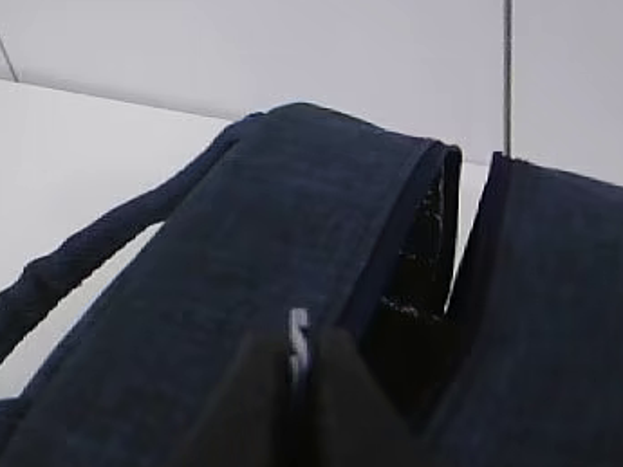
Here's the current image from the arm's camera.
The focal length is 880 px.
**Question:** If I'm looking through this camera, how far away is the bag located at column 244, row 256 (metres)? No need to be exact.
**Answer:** ~0.21 metres

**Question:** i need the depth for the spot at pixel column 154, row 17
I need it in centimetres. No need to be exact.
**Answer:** ~58 centimetres

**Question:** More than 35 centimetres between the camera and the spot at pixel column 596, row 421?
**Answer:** nope

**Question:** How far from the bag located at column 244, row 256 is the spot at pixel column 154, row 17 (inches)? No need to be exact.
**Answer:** ~16 inches

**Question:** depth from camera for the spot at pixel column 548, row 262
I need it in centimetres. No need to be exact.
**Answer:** ~22 centimetres

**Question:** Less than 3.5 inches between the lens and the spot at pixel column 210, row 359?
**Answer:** nope

